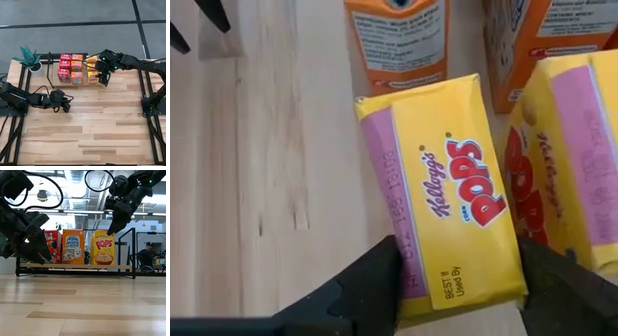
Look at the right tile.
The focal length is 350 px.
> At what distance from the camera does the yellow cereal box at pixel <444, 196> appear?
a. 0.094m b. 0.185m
a
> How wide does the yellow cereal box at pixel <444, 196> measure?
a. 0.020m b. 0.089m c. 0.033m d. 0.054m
c
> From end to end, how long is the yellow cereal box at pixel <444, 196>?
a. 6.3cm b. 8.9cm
a
